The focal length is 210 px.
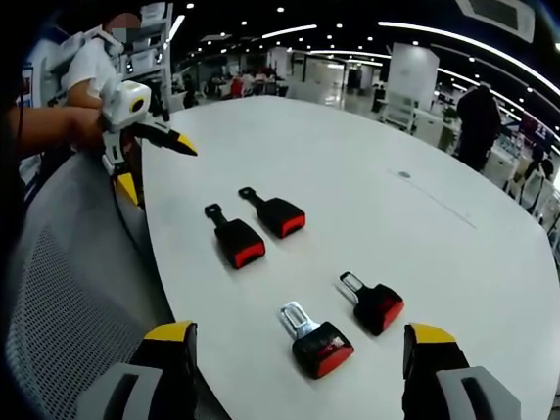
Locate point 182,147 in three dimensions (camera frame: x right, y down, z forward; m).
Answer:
(-0.155, -0.101, 0.295)

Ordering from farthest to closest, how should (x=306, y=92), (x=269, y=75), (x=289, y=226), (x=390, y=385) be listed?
(x=269, y=75), (x=306, y=92), (x=289, y=226), (x=390, y=385)

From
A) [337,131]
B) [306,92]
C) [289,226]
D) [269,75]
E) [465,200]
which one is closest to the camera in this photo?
[289,226]

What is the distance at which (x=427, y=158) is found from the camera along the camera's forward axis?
2.200 feet

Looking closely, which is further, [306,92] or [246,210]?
[306,92]

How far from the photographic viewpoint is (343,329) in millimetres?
205

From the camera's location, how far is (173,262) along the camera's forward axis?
27.9 cm

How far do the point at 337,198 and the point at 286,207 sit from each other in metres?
0.13

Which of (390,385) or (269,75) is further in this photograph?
(269,75)

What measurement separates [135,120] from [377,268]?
0.44 m

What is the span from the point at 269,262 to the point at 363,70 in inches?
240.10

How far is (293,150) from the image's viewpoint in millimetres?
614

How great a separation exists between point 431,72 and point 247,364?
5.40 meters

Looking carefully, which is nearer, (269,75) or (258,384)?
(258,384)

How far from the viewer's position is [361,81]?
454.2 centimetres

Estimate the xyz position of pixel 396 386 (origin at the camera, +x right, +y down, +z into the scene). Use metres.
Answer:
(0.126, 0.192, 0.138)

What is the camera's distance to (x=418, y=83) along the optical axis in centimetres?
319.6

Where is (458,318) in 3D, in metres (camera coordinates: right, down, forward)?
(0.263, 0.156, 0.188)

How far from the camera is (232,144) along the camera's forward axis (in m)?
0.66

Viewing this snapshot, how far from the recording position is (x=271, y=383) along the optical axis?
0.16 meters

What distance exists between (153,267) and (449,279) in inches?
19.42

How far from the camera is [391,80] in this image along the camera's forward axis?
3.60 meters

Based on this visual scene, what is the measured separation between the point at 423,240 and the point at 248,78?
504.4cm
